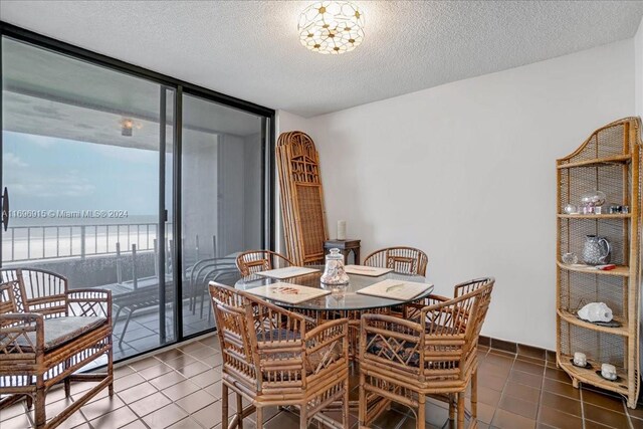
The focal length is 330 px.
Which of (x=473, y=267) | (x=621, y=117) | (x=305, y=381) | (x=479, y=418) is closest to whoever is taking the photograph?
(x=305, y=381)

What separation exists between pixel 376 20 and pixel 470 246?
2193 millimetres

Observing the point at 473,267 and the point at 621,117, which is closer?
the point at 621,117

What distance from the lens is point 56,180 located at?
2.49 m

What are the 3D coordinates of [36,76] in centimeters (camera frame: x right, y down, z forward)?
(-216, -104, 247)

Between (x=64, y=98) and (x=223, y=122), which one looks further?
(x=223, y=122)

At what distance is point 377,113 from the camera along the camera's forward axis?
3861 millimetres

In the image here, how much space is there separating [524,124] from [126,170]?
140 inches

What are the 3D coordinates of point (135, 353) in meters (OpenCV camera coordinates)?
(-1.65, 1.23, 2.90)

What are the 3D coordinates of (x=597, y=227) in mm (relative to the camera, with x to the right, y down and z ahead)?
(2153, 102, 2549)

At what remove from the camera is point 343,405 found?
5.64ft

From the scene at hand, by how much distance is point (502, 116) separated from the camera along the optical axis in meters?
3.02

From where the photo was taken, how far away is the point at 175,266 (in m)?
3.17

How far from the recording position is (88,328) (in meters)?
2.13

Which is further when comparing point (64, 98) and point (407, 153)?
point (407, 153)

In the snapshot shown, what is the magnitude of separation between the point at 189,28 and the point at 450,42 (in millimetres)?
1925

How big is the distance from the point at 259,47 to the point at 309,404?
97.9 inches

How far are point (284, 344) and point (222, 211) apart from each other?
244 cm

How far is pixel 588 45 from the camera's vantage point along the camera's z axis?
8.40ft

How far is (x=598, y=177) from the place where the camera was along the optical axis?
2533 millimetres

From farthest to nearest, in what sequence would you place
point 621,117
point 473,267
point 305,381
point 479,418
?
point 473,267, point 621,117, point 479,418, point 305,381

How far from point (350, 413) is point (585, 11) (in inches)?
119

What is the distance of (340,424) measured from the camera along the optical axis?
5.93 feet
